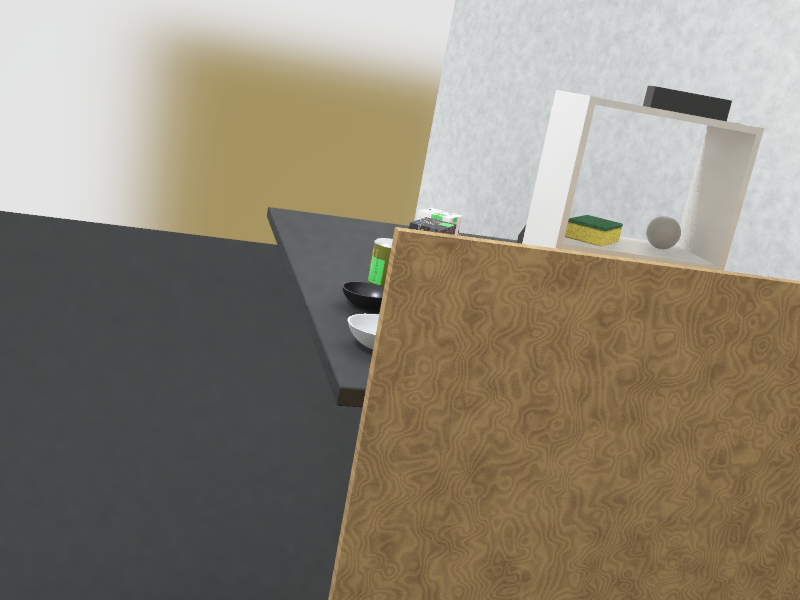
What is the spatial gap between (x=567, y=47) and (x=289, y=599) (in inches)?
169.59

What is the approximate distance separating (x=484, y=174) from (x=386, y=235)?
398.9 centimetres

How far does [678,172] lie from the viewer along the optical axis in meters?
4.823

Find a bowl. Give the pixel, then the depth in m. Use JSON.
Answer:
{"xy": [365, 290], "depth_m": 1.715}

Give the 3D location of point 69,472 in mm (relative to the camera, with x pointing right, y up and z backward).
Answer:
(-1011, -527, -2650)

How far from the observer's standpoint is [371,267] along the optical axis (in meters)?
1.756

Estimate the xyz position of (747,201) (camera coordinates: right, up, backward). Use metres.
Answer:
(1.789, 0.507, -4.460)

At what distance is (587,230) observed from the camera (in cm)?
139.0

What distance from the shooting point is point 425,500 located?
3.582 feet

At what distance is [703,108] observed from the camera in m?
1.381

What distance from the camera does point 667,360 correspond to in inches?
43.68

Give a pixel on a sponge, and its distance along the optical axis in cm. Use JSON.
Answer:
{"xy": [593, 230], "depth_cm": 138.5}

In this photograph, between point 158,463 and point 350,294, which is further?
point 158,463

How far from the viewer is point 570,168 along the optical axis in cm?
132.8

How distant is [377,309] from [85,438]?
1629mm

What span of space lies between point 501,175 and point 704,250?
471.5cm

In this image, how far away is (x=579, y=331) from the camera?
106.9 cm

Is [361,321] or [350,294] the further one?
[350,294]

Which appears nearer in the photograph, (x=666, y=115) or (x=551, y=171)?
(x=666, y=115)
